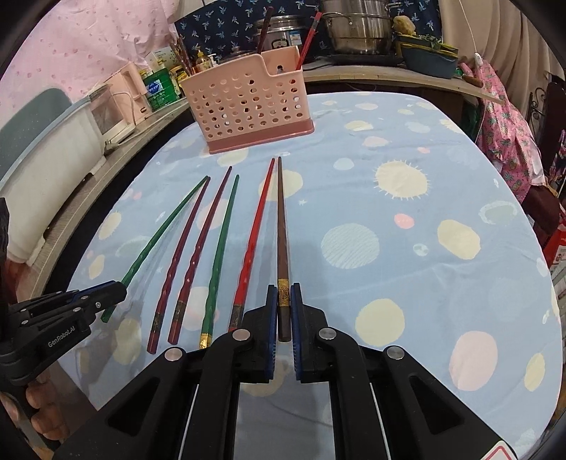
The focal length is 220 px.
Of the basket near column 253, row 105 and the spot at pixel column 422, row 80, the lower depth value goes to the basket near column 253, row 105.
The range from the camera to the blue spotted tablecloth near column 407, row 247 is 163 mm.
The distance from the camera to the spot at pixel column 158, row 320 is 169 mm.
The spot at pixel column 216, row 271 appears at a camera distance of 188 mm.
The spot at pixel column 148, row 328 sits 168 mm from the camera.
